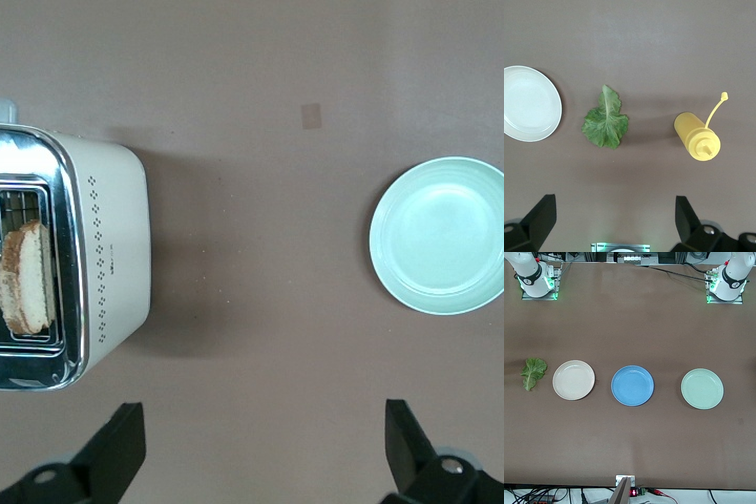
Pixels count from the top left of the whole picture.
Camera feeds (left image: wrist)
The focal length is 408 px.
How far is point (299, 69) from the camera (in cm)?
49.6
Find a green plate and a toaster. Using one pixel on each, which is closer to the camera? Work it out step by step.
Green plate: at (450, 236), depth ≈ 52.1 cm
Toaster: at (100, 252), depth ≈ 39.9 cm
Comparison: 39.9 < 52.1
Closer: toaster
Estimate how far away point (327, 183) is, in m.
0.520
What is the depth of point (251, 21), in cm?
48.8
